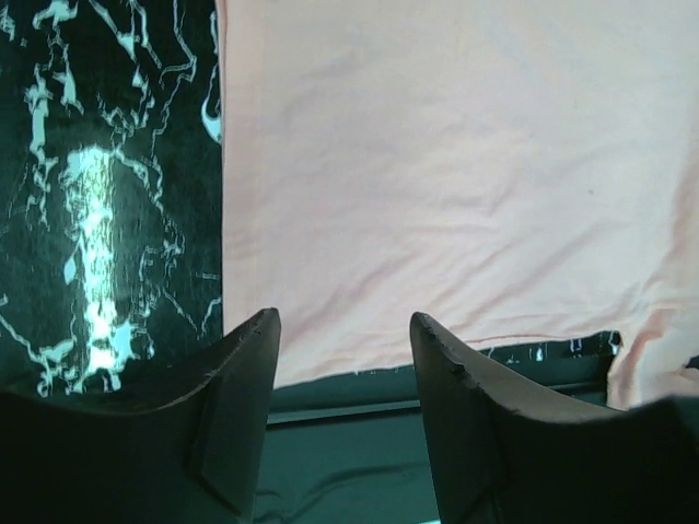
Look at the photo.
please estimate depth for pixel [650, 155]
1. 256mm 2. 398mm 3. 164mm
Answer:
2. 398mm
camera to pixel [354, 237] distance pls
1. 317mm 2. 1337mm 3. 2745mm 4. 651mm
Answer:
1. 317mm
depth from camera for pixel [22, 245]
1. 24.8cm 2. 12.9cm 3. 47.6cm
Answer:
1. 24.8cm
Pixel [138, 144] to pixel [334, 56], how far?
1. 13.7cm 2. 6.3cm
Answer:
1. 13.7cm
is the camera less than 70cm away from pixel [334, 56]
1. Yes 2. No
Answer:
1. Yes
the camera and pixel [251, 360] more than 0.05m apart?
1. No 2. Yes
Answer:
2. Yes
